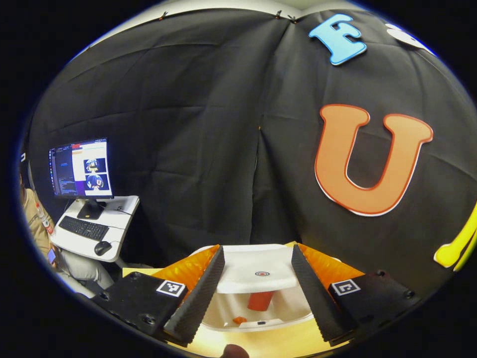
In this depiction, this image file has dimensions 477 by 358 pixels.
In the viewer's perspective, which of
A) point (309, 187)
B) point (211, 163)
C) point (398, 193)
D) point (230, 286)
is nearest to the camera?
point (230, 286)

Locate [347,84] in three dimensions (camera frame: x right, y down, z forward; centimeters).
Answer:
(28.1, -30.7, 28.4)

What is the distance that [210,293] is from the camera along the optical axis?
8.9cm

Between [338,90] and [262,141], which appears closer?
[338,90]

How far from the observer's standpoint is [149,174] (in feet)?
2.275

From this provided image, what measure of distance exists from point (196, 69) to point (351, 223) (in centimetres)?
79.9

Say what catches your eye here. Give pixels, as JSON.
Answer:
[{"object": "red pop can", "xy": [260, 301]}, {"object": "mouse", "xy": [102, 248]}, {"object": "white desktop bin", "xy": [262, 326]}, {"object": "seated person", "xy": [36, 224]}, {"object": "monitor", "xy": [80, 169]}, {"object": "keyboard", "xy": [83, 228]}]

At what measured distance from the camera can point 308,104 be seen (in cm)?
41.5

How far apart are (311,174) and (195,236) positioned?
712 millimetres

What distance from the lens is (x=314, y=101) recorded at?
398 millimetres

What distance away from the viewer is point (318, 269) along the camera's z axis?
0.293 feet

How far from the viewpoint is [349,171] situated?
32.4cm

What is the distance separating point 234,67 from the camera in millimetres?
481

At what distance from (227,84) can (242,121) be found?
0.194 m

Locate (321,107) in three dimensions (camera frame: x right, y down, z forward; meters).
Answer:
(0.238, -0.246, 0.381)

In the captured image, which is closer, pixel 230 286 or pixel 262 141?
pixel 230 286

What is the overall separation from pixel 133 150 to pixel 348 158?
0.840 metres

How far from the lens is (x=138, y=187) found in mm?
723
